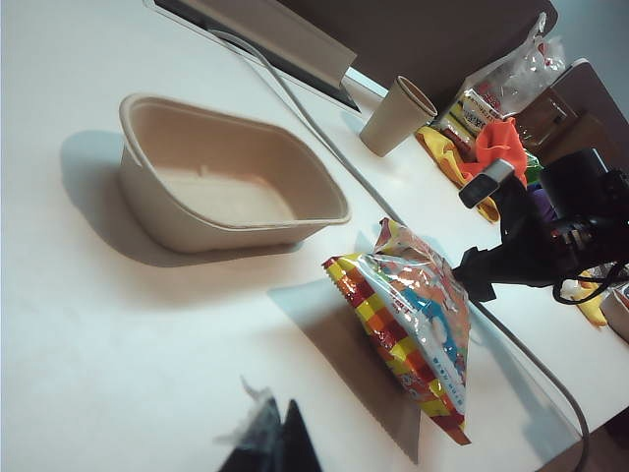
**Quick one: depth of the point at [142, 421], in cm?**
20.5 centimetres

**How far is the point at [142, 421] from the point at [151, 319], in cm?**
5.5 centimetres

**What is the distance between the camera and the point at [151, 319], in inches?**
9.5 inches

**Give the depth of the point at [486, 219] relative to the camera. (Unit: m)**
0.859 metres

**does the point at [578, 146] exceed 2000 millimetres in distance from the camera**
no

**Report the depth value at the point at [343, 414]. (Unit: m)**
0.288 metres

